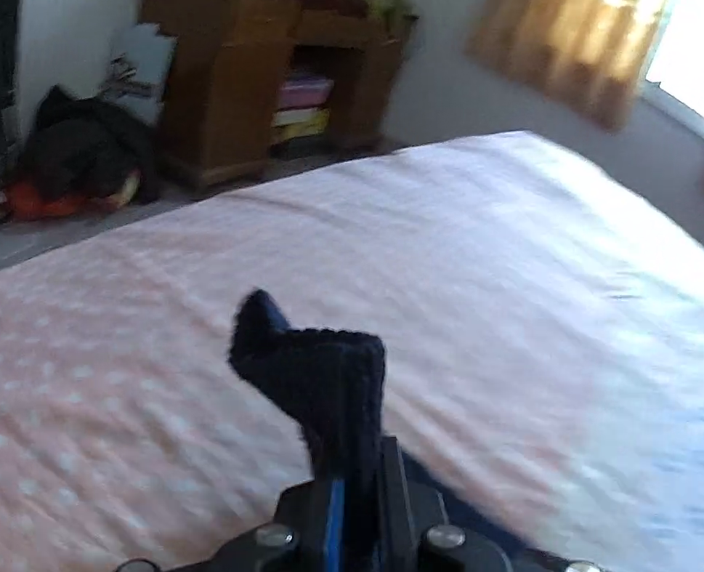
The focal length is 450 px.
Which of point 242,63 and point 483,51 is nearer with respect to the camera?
point 242,63

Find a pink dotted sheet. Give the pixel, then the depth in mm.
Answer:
(46,395), 178 mm

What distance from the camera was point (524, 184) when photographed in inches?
26.01

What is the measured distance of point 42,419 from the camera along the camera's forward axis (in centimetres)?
16.7

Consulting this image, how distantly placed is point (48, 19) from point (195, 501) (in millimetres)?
1695

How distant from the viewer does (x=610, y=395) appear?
311 mm

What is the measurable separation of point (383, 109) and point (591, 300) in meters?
1.86

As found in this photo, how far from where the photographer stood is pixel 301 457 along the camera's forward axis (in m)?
0.20

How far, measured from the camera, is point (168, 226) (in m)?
0.33

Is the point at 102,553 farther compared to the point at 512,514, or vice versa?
the point at 512,514

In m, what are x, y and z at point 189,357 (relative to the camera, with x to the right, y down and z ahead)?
(-0.090, 0.038, 0.230)

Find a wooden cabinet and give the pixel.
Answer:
(257, 75)

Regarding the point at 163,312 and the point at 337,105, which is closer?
the point at 163,312

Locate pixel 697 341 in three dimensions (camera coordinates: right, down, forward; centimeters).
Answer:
(44.7, 5.8, 44.2)

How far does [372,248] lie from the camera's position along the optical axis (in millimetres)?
368

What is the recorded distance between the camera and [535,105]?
1.72 m

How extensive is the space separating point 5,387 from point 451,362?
27.0 cm

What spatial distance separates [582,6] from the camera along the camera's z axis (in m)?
1.39

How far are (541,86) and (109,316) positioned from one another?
1899 mm
